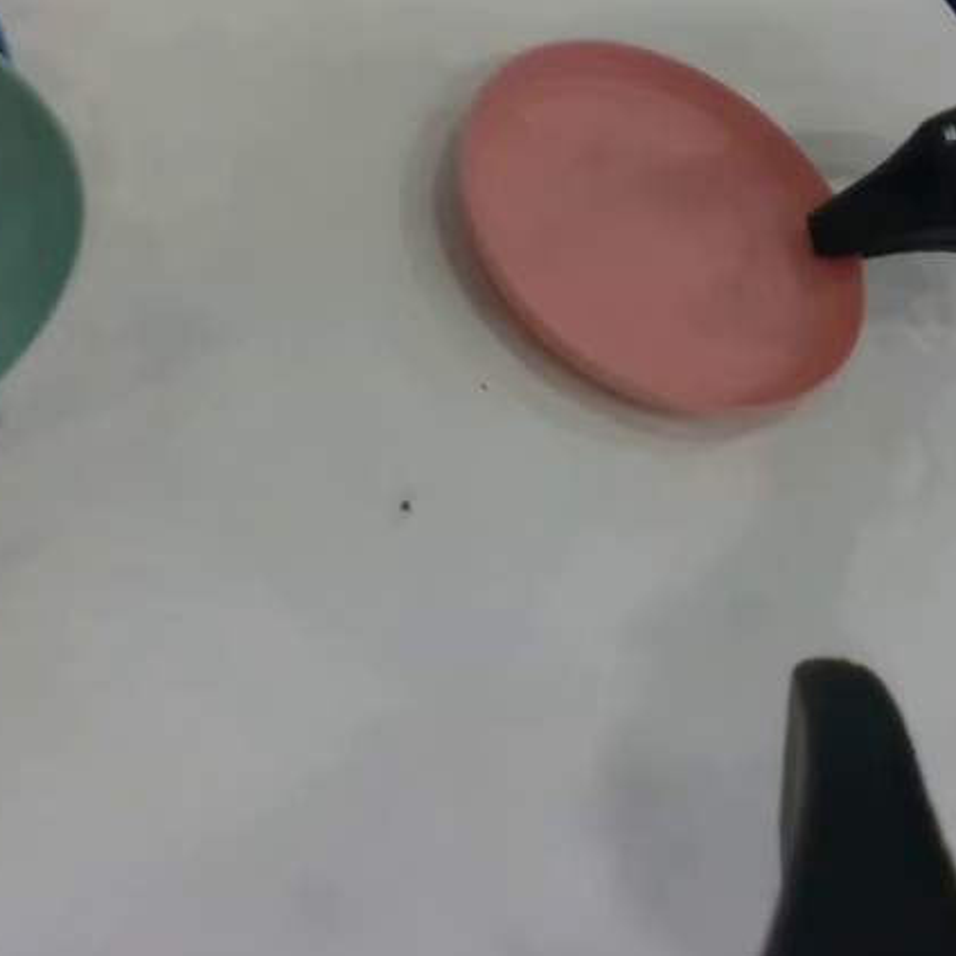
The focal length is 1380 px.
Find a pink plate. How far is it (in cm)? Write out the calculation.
Position in the image: (636, 201)
Opposite edges: (498, 74), (810, 386)
Span in pixels = √((810 − 498)² + (386 − 74)²) = 441 px
True span ≈ 18.5 cm
Distance from the camera = focal length × true span / span in pixels = 1380 × 18.5 / 441 = 57.9 cm
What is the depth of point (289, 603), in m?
0.428
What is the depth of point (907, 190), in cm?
57.2
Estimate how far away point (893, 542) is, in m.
0.566
